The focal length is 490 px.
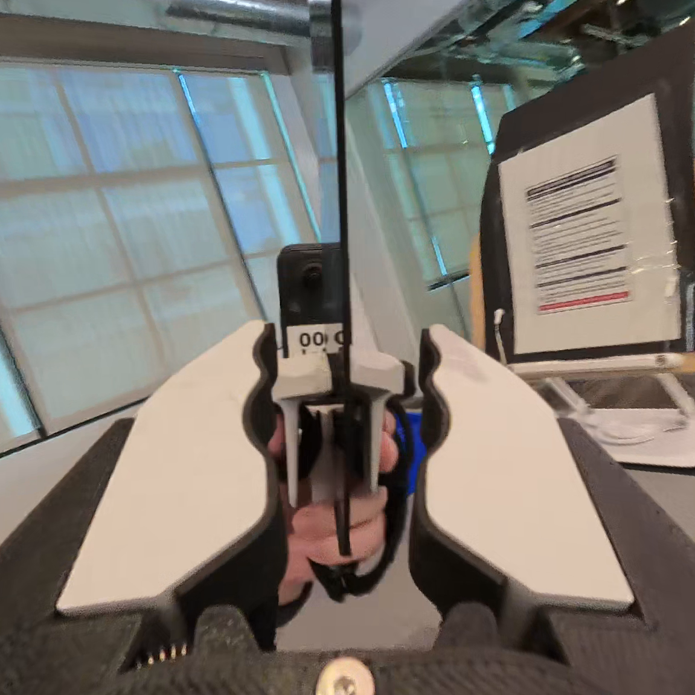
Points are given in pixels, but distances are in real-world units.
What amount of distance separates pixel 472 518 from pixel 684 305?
0.582 meters

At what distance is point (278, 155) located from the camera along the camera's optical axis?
12.560 feet

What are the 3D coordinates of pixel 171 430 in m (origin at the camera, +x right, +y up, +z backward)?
(-0.032, -0.015, -0.090)

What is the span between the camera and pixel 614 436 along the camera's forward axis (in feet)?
2.181

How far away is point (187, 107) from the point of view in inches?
133.24

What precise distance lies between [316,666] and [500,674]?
19 millimetres

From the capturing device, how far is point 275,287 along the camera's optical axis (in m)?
3.689

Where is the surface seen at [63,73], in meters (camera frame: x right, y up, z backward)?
(-1.682, 1.622, -2.908)

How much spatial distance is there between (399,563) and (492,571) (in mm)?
540

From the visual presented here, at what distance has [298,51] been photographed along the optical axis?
12.271 ft

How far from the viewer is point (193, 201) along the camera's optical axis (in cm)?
335.2

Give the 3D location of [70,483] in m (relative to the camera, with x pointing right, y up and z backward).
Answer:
(-0.045, -0.022, -0.079)

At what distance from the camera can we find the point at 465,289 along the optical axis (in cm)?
484.5

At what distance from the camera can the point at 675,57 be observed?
591 mm

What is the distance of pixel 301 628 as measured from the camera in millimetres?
506
